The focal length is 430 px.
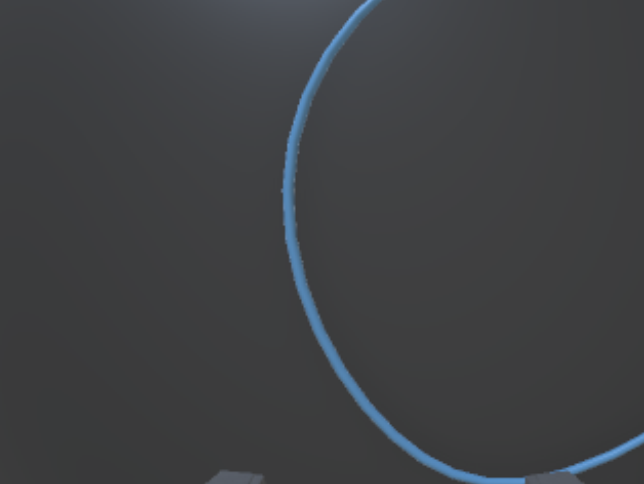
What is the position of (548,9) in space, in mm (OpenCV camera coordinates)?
(105, -123, 174)

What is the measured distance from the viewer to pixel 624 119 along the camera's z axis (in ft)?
0.553

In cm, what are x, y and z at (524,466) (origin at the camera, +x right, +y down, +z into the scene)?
(10.4, 11.6, 18.4)

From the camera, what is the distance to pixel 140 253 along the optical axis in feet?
0.732

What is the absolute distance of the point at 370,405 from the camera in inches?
7.73

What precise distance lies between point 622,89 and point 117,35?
0.909 feet

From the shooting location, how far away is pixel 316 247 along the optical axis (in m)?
0.202

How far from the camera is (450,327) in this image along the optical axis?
19.1 centimetres

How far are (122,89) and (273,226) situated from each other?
126 millimetres

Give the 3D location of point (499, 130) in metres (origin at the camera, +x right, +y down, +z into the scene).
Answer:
(0.079, -0.054, 0.183)

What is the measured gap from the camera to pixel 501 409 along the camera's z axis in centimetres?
18.6

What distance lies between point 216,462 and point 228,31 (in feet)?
0.772

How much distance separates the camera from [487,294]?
18.6cm

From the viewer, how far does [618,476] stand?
0.565 feet

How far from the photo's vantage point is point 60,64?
234mm
